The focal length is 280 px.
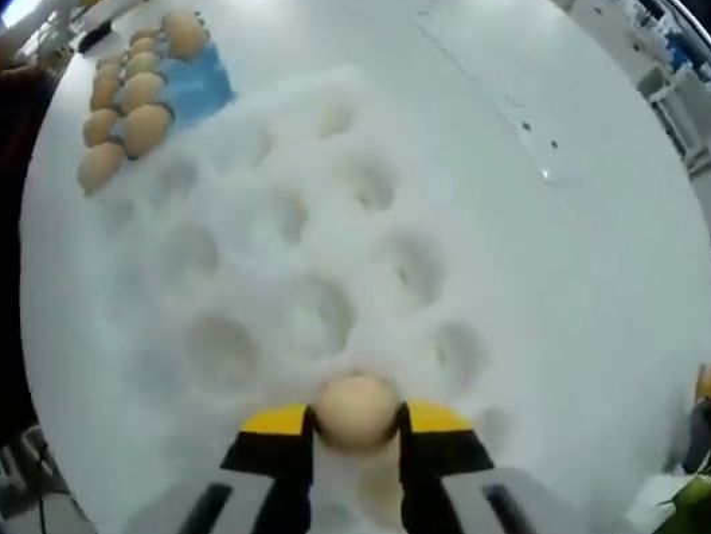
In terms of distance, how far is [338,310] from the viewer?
13.7 centimetres

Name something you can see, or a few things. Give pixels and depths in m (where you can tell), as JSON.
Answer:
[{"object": "tan egg", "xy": [355, 408], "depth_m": 0.096}, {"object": "blue tray", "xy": [199, 82], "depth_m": 0.163}, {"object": "clear egg tray", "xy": [286, 250]}]

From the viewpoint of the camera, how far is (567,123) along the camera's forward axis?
0.690 feet

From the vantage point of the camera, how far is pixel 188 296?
5.10 inches

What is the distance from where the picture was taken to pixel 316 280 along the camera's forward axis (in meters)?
0.137

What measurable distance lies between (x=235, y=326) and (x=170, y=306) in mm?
42

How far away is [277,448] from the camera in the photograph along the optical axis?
7.4 centimetres

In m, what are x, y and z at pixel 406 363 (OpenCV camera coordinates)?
(0.026, 0.049, 0.137)

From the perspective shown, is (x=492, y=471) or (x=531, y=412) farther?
(x=531, y=412)

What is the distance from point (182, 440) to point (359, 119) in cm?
23.3

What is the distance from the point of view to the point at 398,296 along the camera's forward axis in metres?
0.144

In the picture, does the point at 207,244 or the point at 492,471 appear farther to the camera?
the point at 207,244

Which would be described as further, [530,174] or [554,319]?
[530,174]

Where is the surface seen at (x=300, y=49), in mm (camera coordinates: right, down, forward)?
(-52, -204, 203)

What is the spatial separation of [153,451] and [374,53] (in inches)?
14.50

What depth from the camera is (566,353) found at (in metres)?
0.157

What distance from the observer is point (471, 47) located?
22.3 cm

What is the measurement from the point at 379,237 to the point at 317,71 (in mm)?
163
